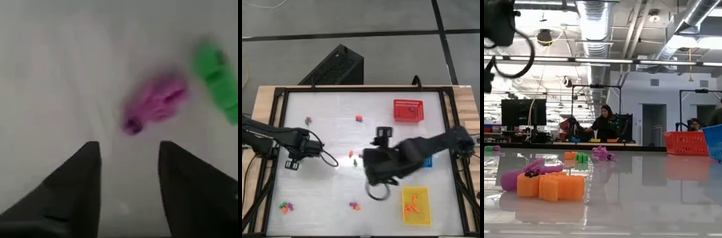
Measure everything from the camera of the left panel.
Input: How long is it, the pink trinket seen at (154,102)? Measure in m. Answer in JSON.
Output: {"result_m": 0.03}
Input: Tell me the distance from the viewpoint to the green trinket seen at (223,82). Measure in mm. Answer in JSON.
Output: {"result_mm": 121}
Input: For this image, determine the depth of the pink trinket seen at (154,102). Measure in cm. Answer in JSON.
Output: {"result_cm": 13}
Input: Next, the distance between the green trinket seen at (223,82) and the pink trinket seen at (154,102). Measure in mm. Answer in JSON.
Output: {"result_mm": 27}
